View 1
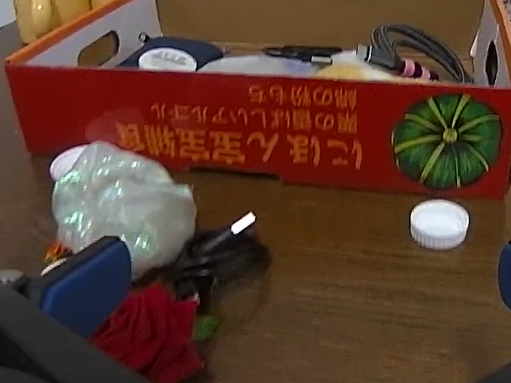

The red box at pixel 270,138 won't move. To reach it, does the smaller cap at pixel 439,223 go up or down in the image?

up

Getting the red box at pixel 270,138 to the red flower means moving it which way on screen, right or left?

left

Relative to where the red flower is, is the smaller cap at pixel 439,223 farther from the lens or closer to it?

farther

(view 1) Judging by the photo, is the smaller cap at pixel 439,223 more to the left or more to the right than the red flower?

right

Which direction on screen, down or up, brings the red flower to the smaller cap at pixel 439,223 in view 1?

up

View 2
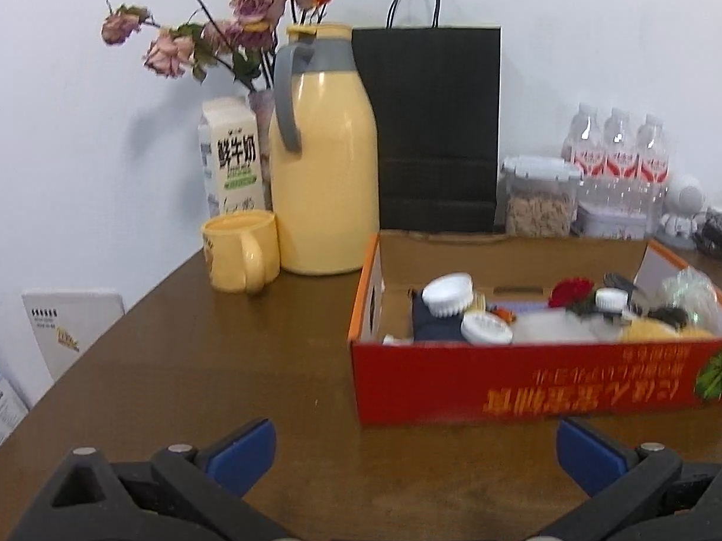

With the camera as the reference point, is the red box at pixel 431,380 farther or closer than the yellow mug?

closer

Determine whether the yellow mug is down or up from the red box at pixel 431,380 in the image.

up

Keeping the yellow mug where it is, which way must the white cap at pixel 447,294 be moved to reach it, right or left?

left

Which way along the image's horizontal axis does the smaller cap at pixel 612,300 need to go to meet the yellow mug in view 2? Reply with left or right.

left

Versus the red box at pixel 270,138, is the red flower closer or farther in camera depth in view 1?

closer

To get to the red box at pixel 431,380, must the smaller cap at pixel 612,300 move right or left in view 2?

left

